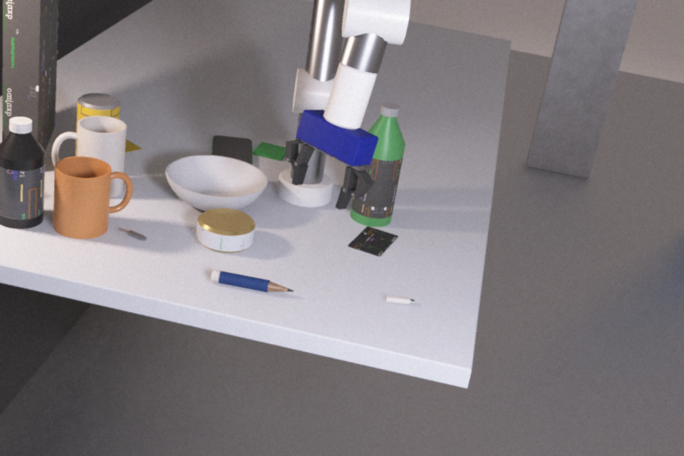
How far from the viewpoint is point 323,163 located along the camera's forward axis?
5.515ft

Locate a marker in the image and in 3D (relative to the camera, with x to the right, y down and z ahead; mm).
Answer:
[246, 281], at (-130, 73, 1414)

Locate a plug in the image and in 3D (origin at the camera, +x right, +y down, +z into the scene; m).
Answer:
[399, 299], at (0.080, 0.100, 1.447)

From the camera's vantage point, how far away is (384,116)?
5.252 feet

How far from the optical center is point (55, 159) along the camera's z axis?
5.203ft

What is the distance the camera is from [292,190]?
167.2cm

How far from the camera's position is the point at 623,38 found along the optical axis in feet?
13.121

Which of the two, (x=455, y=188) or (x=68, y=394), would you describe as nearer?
(x=455, y=188)

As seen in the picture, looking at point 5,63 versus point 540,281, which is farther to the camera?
point 540,281

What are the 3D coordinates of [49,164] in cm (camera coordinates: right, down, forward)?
(-47.5, -10.4, 168.8)

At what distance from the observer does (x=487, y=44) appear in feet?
9.072

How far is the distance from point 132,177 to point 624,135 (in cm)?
356.9

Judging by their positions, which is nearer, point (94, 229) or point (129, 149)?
point (94, 229)

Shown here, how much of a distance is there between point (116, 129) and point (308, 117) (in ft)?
1.346

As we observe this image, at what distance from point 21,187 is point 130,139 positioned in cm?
40.0

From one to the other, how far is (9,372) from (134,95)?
0.773 meters

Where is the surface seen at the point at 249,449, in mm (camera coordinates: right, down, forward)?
(-215, 511, 2398)

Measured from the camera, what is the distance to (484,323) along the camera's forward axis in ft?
10.095

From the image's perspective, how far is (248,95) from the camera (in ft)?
6.982
